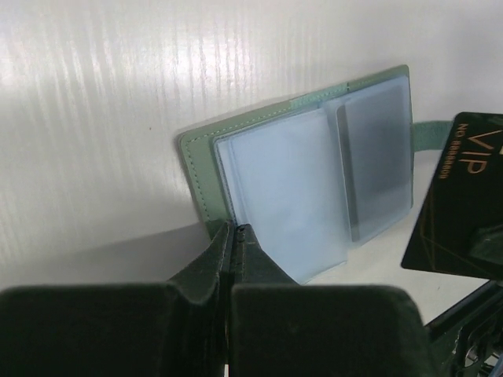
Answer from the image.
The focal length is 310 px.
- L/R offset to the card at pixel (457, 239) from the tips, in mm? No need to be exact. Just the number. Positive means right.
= 105
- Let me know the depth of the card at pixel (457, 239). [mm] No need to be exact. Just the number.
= 148
